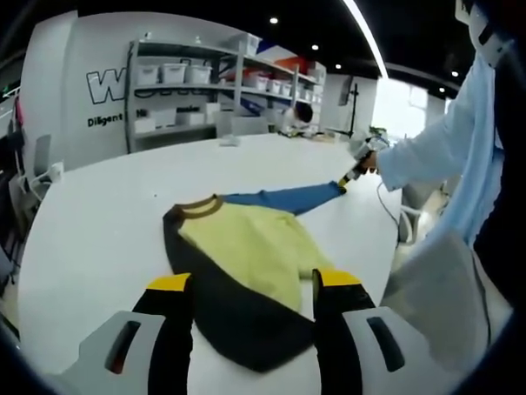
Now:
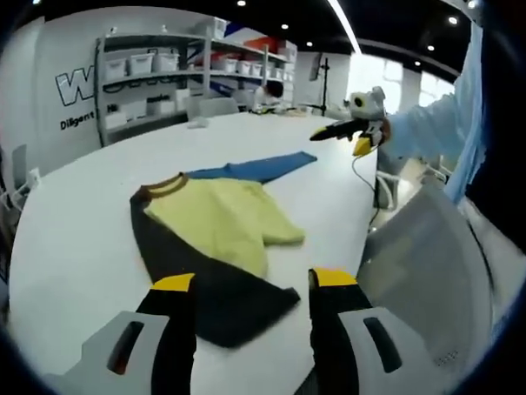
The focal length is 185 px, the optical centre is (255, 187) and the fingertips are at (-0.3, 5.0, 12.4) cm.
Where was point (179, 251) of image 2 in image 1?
[214, 278]
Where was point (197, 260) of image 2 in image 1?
[233, 289]
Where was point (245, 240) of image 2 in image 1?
[281, 273]
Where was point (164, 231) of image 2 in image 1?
[199, 255]
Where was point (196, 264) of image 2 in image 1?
[232, 293]
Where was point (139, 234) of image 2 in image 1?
[172, 254]
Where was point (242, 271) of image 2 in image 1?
[278, 304]
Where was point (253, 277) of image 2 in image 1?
[289, 310]
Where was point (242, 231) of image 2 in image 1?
[277, 263]
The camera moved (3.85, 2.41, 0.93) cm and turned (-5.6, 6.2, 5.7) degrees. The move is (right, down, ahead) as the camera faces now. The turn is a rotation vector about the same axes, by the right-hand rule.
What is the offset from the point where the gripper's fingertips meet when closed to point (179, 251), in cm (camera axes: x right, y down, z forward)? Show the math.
In image 1: (214, 278)
Lens distortion: too large to triangulate
Depth ≈ 23.4 cm
Right of the camera ≈ -10.7 cm
Down from the camera ≈ 9.1 cm
From the fingertips = (right, down, depth) − fingertips = (-10.7, 9.1, 23.4) − (-0.3, 5.0, 12.4) = (-10.4, 4.1, 11.0) cm
Would closing now pinch that exact spot? no
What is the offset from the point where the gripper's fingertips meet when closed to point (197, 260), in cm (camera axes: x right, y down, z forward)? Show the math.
In image 1: (233, 289)
Lens distortion: too large to triangulate
Depth ≈ 22.4 cm
Right of the camera ≈ -7.7 cm
Down from the camera ≈ 9.7 cm
From the fingertips = (right, down, depth) − fingertips = (-7.7, 9.7, 22.4) − (-0.3, 5.0, 12.4) = (-7.4, 4.7, 10.0) cm
Would closing now pinch that exact spot? no
